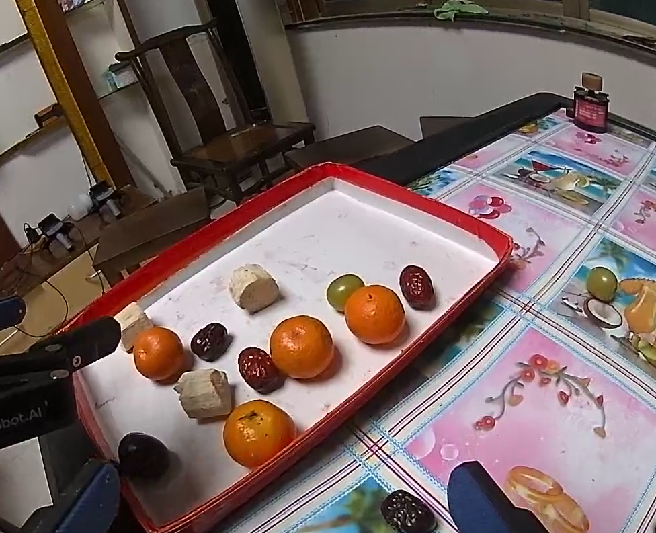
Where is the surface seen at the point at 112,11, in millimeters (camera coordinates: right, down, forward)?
(-921, -1253, 1466)

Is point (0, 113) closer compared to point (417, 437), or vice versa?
point (417, 437)

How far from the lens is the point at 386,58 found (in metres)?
1.644

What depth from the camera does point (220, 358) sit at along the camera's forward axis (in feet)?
0.858

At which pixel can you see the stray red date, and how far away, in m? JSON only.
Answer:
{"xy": [408, 515], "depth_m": 0.157}

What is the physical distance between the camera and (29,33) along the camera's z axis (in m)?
1.278

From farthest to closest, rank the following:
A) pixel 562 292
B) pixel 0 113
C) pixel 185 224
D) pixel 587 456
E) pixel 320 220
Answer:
pixel 0 113, pixel 185 224, pixel 320 220, pixel 562 292, pixel 587 456

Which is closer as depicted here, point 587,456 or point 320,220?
point 587,456

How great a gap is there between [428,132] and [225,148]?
0.754m

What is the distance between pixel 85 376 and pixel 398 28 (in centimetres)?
172.3

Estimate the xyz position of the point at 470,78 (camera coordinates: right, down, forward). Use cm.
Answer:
(55.5, -74.5, 142.4)

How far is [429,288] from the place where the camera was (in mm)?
271

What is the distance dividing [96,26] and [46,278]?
4.006 ft

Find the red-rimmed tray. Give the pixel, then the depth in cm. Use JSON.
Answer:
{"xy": [464, 220], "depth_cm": 31.5}

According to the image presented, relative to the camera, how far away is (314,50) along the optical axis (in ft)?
6.232

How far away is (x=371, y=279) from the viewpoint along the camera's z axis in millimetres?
304

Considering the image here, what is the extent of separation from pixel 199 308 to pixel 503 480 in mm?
242

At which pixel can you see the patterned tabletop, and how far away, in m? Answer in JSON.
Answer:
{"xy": [572, 394], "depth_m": 0.210}

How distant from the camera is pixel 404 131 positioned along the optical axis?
182.4 cm

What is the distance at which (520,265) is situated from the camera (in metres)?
0.308
